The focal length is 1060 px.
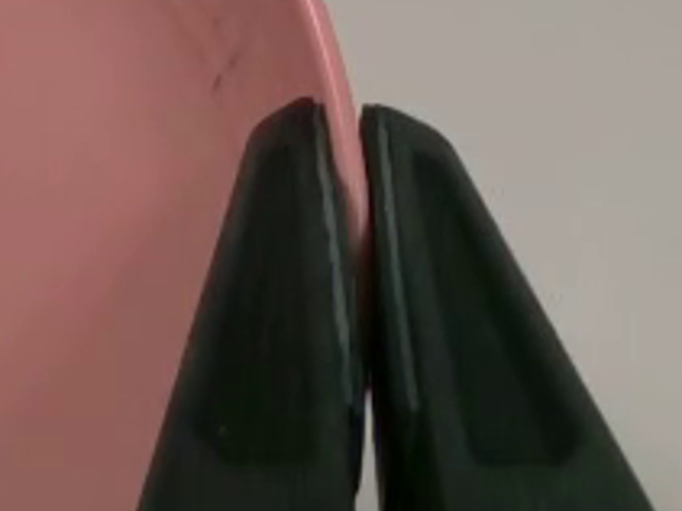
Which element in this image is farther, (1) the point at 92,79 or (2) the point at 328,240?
(1) the point at 92,79

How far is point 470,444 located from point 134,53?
8.5 cm

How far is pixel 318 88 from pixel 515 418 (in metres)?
0.046

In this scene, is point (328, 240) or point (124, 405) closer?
point (328, 240)

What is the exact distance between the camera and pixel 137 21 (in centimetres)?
14.5

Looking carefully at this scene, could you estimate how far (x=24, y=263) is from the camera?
0.507 ft

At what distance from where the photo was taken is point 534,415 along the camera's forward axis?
85 millimetres

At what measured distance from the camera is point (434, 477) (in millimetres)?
80

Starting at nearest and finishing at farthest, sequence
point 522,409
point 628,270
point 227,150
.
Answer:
point 522,409 → point 227,150 → point 628,270

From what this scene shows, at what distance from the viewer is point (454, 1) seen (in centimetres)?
59.7

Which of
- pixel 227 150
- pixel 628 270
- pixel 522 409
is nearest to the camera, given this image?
pixel 522 409

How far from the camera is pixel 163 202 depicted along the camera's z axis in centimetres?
14.2

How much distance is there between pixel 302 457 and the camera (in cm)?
8.1

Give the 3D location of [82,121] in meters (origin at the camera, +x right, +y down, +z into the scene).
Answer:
(-0.038, -0.020, 0.150)

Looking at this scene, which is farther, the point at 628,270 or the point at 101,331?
the point at 628,270

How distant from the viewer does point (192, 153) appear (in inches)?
5.49

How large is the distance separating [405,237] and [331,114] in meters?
0.019

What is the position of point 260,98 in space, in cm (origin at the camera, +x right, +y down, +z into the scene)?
(-1.0, -2.0, 13.1)

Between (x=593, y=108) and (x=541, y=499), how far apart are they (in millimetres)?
510

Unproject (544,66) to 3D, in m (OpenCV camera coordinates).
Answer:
(0.110, -0.105, 0.578)

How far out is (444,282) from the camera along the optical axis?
9.5 cm

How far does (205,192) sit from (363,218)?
0.039m
